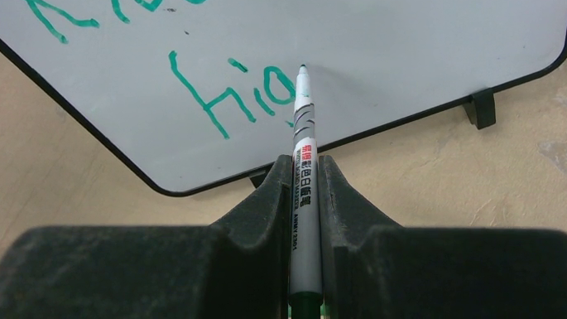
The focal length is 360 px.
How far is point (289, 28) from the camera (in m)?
0.193
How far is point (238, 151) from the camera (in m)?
0.249
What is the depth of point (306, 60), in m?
0.207
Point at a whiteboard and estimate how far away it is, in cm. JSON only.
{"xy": [160, 18], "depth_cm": 18.2}
